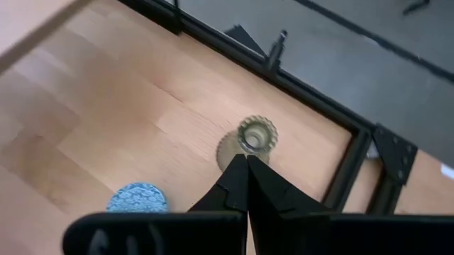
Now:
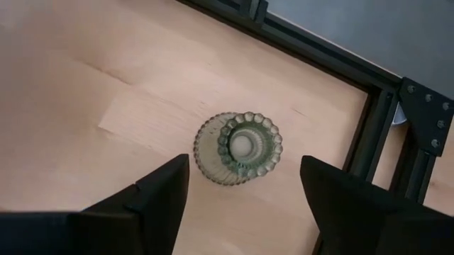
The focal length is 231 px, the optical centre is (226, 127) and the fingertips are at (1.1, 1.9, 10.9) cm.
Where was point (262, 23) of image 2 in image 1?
[276, 74]
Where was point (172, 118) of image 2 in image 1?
[204, 128]
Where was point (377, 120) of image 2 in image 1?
[355, 151]
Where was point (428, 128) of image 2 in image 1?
[395, 162]
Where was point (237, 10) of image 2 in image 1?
[260, 65]
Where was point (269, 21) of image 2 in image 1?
[281, 73]
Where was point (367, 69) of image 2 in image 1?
[348, 113]
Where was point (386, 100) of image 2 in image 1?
[363, 138]
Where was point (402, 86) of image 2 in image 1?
[376, 129]
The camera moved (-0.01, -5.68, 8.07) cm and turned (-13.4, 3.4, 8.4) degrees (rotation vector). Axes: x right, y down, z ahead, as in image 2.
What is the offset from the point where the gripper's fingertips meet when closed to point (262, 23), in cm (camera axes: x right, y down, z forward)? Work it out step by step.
In image 1: (276, 74)
Lens distortion: small
With the camera's turn undone = (276, 74) rotated by (13.4, -3.4, -8.4) degrees = (253, 7)
Shift in y = 7 - 23 = -16 px
Pixels from centre = 7 - 127 = -120 px
Depth = (focal length × move down - pixels from centre × move ahead) / shift = (231 × (-5.68) - (-120) × 8.07) / (-16) = (-1312.08 - (-968.4)) / (-16) = -343.68 / (-16) = 21.5 cm
Right of the camera = (x - centre x) × depth / focal length = (262 - 226) × 21.5 / 231 = 3.4 cm
Down from the camera = (y - centre y) × depth / focal length = (23 - 127) × 21.5 / 231 = -9.7 cm
Offset = (right, down, depth) - fingertips = (3.4, -9.7, 21.5) - (1.1, 1.9, 10.9) = (2.3, -11.6, 10.6) cm
Between the fingers? no
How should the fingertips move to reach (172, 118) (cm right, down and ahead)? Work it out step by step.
In image 1: (204, 128)
Lens distortion: small
With the camera's turn undone = (204, 128) rotated by (13.4, -3.4, -8.4) degrees = (186, 77)
Shift in y = 77 - 118 = -41 px
Pixels from centre = 77 - 127 = -50 px
Depth = (focal length × move down - pixels from centre × move ahead) / shift = (231 × (-5.68) - (-50) × 8.07) / (-41) = (-1312.08 - (-403.5)) / (-41) = -908.58 / (-41) = 22.2 cm
Right of the camera = (x - centre x) × depth / focal length = (172 - 226) × 22.2 / 231 = -5.2 cm
Down from the camera = (y - centre y) × depth / focal length = (118 - 127) × 22.2 / 231 = -0.9 cm
Offset = (right, down, depth) - fingertips = (-5.2, -0.9, 22.2) - (1.1, 1.9, 10.9) = (-6.3, -2.8, 11.3) cm
Between the fingers? no
